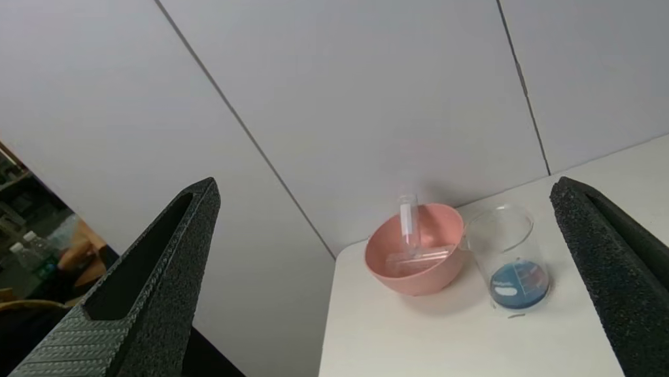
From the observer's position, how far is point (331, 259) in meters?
0.807

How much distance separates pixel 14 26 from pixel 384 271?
623 mm

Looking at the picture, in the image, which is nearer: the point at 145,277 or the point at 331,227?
the point at 145,277

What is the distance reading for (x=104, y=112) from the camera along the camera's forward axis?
0.674 m

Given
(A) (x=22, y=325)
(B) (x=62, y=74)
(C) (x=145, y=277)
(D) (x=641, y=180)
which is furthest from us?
(A) (x=22, y=325)

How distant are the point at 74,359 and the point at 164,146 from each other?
2.234ft

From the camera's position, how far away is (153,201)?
2.519 ft

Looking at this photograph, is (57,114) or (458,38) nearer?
(458,38)

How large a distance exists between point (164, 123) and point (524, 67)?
1.775 feet

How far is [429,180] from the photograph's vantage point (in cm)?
68.9

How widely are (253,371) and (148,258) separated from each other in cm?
107.9

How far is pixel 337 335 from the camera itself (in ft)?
2.042

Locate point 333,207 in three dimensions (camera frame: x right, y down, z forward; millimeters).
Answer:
(0, 34, 737)

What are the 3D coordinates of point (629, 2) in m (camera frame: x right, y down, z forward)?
(0.367, -0.231, 0.512)

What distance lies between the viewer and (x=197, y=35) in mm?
595

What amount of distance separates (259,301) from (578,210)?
859 millimetres

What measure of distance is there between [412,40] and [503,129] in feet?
0.639

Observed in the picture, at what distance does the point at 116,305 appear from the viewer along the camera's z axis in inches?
3.15

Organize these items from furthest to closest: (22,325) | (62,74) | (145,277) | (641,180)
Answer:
1. (22,325)
2. (62,74)
3. (641,180)
4. (145,277)

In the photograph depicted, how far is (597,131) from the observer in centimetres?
61.1

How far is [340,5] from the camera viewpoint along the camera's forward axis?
55.3 centimetres

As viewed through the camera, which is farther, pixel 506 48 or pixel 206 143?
pixel 206 143

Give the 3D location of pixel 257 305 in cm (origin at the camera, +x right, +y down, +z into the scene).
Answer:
(-16.5, 25.4, 91.0)
